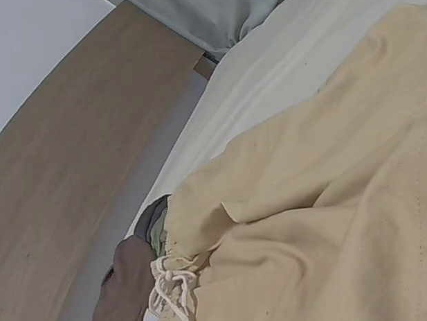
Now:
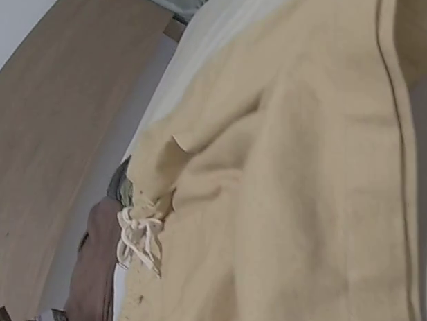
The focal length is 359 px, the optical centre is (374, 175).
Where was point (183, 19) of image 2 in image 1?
[214, 57]
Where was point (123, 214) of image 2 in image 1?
[157, 264]
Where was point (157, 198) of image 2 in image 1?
[195, 254]
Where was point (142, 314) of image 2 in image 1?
out of view
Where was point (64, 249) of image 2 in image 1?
[83, 277]
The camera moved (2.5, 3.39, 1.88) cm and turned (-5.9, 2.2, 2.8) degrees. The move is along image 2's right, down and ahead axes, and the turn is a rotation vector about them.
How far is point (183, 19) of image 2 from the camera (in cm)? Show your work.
Match in image 1: (214, 57)
Lens distortion: too large to triangulate
Estimated depth ≈ 124.8 cm
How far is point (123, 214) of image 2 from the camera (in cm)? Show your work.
Match in image 1: (157, 264)
Lens distortion: too large to triangulate
Estimated depth ≈ 37.9 cm
